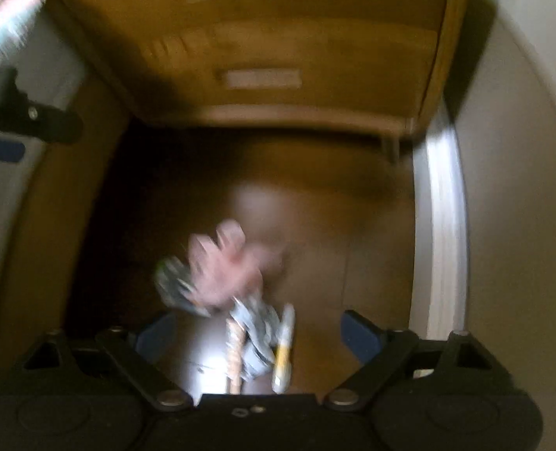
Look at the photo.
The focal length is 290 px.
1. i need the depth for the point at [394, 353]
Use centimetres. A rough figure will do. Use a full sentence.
The range from the camera to the point at [394, 353] is 7cm.
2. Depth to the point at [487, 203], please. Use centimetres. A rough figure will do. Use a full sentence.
The depth of the point at [487, 203] is 32cm.
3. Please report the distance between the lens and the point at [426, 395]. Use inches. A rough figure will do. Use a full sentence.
The camera sees the point at [426, 395] at a depth of 2in.
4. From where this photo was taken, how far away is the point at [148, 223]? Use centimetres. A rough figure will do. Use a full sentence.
In camera coordinates, the point at [148, 223] has a depth of 58cm.
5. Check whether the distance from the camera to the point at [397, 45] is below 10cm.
no
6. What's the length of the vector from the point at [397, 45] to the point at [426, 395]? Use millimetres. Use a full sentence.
Between the point at [397, 45] and the point at [426, 395], the distance is 405mm.
